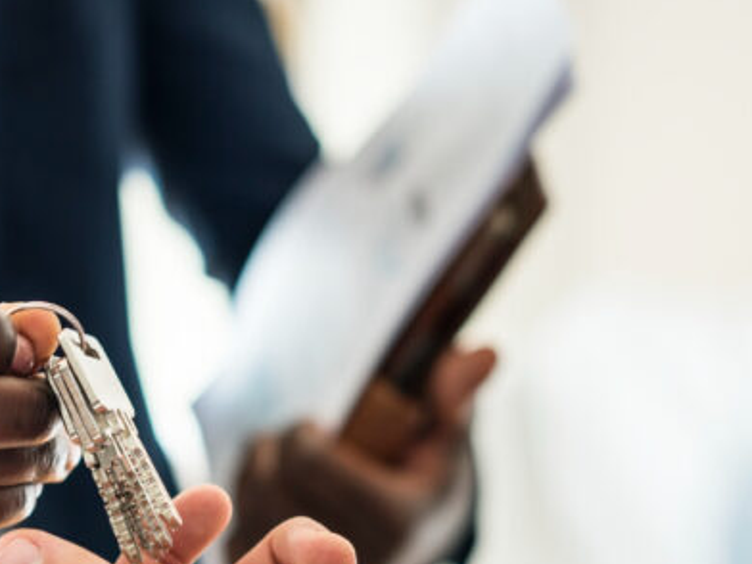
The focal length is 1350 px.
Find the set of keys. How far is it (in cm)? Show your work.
Position in the image: (110, 442)
Opposite edges: (47, 302), (158, 555)
Span in pixels = sqrt((158 - 47)^2 + (555 - 302)^2) = 276 px
Real span ≈ 6.9 cm
Depth = focal length * real span / span in pixels = 1350 * 6.9 / 276 = 33.8 cm
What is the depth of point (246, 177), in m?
0.697
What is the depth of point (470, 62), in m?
0.518
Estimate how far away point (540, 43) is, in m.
0.492
